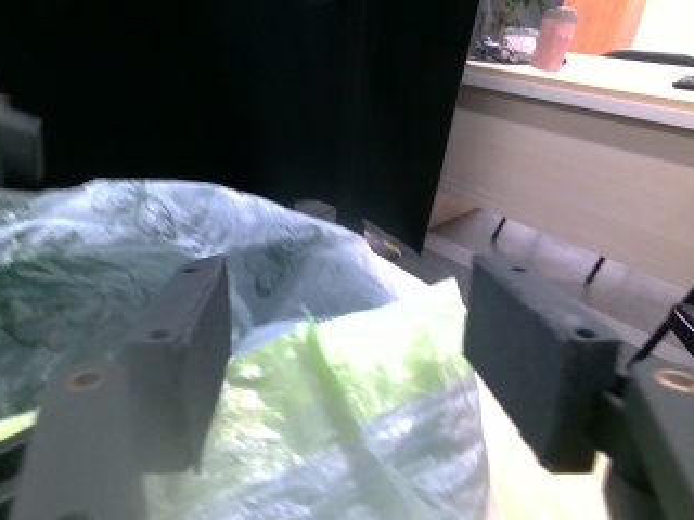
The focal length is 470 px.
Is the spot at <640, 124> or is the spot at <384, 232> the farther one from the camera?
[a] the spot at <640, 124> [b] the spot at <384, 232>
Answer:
[b]
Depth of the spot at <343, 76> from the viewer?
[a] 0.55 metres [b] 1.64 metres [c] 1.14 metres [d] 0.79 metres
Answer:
[b]
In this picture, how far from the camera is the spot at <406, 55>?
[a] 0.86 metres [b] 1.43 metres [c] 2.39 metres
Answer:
[b]
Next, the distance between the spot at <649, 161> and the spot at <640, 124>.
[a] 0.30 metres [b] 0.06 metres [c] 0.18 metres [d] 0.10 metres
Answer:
[d]
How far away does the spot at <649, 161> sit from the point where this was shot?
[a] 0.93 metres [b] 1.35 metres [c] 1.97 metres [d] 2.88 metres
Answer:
[b]
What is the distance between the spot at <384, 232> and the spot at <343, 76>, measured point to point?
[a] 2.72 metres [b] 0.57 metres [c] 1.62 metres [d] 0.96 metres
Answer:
[b]
